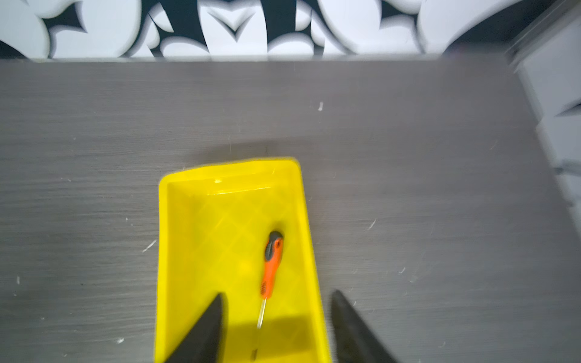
<question>what is distance of the point at x=249, y=259 to the camera</question>
<answer>I'd estimate 0.294 metres.</answer>
<question>If I'm looking through this camera, how far away is the point at x=128, y=314?</question>
<answer>About 0.283 metres from the camera.</answer>
<question>Could you tell me how far apart the point at x=71, y=175 and the point at x=128, y=314 really are?</question>
<answer>Just about 0.235 metres.</answer>
<question>Is the point at x=49, y=171 nearer the camera than the point at x=261, y=169, or is it the reverse?</question>
<answer>The nearer one is the point at x=261, y=169.</answer>
